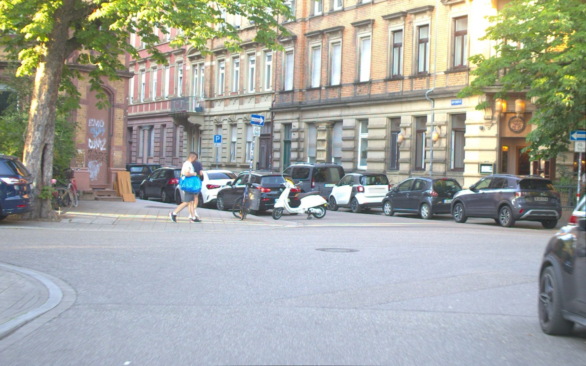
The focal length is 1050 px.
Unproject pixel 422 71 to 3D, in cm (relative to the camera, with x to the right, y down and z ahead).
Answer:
(537, -438, 4274)

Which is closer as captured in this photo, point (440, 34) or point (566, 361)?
point (566, 361)

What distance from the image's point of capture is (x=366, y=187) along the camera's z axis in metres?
39.2

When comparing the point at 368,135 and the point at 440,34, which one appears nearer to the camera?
the point at 440,34

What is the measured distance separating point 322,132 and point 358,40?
5.52 meters

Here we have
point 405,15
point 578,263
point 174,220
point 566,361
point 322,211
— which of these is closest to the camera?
point 566,361

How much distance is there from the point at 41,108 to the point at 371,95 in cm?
2025

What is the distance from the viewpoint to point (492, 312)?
450 inches

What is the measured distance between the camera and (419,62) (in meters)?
43.0

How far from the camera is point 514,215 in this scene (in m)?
31.3

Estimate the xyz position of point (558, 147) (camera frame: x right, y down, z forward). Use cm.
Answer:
(865, -101, 3389)

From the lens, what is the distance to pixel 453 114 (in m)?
40.3

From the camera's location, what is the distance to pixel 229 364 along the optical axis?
802 cm

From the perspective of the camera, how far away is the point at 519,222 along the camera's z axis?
30725 mm

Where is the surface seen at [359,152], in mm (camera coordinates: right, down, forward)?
(3079, -1196, 47443)

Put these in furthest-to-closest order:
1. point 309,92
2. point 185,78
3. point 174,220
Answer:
point 185,78
point 309,92
point 174,220

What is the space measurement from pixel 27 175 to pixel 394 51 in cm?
2408

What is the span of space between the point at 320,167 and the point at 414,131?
4183 millimetres

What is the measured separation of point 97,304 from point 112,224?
13999mm

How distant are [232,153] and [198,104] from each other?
249 inches

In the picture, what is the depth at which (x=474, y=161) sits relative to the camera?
38885 millimetres

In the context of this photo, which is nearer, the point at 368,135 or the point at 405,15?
the point at 405,15

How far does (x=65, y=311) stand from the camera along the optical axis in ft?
35.4
